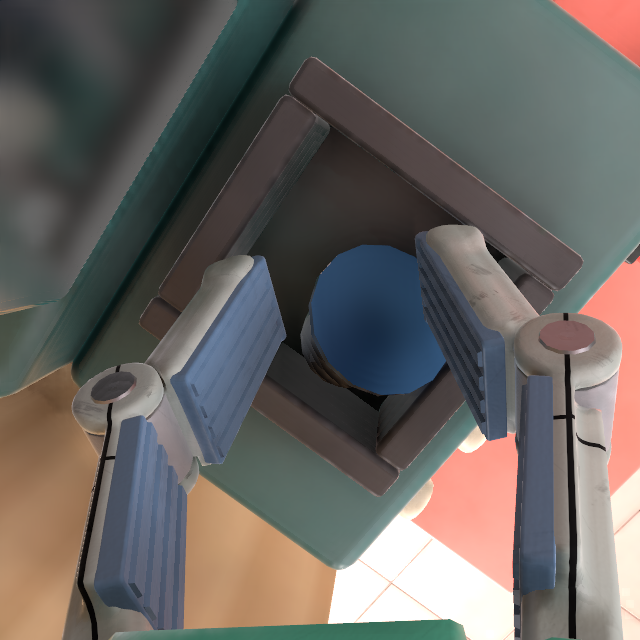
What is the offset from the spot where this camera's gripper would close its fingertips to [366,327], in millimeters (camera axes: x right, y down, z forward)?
(6, 4, 14)

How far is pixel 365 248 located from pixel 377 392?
36 mm

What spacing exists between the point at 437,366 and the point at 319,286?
35mm

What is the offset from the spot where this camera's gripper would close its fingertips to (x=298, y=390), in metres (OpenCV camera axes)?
(-0.011, 0.021, 0.032)

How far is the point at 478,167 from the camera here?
16.4cm

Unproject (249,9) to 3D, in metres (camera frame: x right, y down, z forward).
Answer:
(-0.017, -0.075, 0.143)

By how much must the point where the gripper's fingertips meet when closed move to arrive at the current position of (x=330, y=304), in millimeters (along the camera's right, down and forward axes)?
(-3, -2, 12)

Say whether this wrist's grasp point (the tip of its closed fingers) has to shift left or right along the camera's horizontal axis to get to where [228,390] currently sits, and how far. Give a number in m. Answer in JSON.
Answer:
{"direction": "left", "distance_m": 0.023}

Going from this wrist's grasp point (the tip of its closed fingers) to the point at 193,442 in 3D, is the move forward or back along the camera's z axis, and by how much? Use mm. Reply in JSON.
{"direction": "back", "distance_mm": 18}

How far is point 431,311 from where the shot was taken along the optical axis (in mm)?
125

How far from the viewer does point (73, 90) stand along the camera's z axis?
96 millimetres

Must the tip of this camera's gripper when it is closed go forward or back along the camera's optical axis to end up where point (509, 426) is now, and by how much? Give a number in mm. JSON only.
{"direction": "back", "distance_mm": 23}

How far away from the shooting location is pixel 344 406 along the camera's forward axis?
16.9cm

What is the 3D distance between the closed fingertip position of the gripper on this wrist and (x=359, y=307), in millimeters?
15

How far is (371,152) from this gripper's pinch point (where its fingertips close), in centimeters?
3.9

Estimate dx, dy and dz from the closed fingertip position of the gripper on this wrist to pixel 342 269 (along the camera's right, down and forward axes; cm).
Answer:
(0.0, -1.0, 1.6)

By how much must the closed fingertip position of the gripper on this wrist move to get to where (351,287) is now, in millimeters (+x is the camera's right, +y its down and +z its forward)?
(2, -6, 15)

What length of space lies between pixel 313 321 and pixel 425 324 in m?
0.03

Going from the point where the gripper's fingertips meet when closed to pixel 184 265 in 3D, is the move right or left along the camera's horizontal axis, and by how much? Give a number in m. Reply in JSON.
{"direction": "left", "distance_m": 0.040}

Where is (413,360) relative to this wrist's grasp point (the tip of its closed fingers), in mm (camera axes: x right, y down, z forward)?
(17, 12, 16)
